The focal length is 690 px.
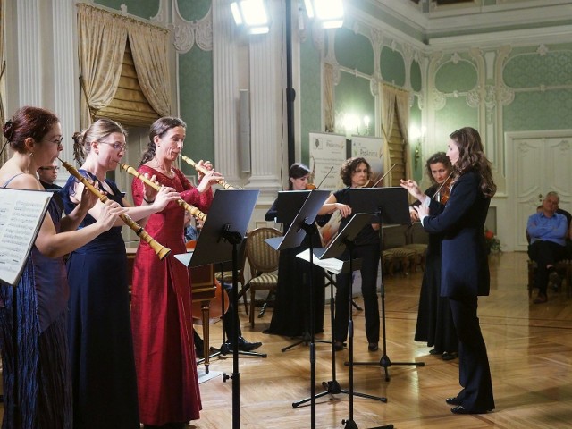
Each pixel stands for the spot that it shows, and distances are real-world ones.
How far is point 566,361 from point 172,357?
3.05 meters

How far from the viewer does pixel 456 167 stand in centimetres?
392

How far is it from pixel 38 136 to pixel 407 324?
4.72 meters

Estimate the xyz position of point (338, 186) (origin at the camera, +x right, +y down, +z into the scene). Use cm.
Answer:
(69, -37, 908)

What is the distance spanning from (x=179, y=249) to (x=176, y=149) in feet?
1.78

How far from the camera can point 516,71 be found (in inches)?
522

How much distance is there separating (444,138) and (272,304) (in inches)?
290

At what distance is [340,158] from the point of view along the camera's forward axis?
8.70 metres

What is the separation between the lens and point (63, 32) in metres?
6.72

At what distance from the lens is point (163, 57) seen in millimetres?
8109

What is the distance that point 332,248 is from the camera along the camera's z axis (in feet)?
12.2

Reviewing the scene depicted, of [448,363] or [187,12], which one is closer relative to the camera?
[448,363]

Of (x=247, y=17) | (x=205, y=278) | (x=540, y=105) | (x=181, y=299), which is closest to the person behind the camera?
(x=181, y=299)

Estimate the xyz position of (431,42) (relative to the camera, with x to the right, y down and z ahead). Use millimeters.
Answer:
(2871, -3401, 13641)

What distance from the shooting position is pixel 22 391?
2486 mm

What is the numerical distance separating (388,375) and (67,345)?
261 centimetres

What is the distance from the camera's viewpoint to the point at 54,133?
2.60 metres

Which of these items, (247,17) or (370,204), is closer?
(370,204)

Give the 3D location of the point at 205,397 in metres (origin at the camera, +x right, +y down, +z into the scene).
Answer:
(-0.51, 1.16, 4.37)

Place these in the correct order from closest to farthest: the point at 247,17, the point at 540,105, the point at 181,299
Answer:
1. the point at 181,299
2. the point at 247,17
3. the point at 540,105

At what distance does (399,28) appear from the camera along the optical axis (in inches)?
492

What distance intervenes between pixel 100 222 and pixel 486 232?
1149 cm

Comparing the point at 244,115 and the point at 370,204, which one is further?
the point at 244,115
